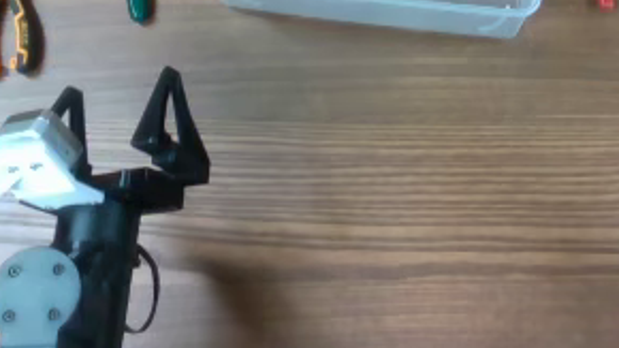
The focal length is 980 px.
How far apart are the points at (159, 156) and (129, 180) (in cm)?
2.9
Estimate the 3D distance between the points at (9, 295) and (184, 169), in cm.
15.1
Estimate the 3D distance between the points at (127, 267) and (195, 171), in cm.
8.1
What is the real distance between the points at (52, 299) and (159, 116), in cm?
15.1
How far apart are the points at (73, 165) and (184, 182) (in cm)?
8.0
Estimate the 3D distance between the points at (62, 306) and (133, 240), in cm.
11.4
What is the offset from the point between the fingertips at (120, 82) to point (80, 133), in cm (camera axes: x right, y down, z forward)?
-3.7, 4.1, 1.8
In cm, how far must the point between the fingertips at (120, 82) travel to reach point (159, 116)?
8.2
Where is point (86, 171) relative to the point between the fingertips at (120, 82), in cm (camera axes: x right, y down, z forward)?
-1.0, 6.3, -5.1
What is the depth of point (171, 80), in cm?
72.5
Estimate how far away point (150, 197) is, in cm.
69.0
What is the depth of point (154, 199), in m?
0.69
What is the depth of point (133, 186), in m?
0.67
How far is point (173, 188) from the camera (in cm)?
70.8
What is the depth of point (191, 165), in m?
0.70
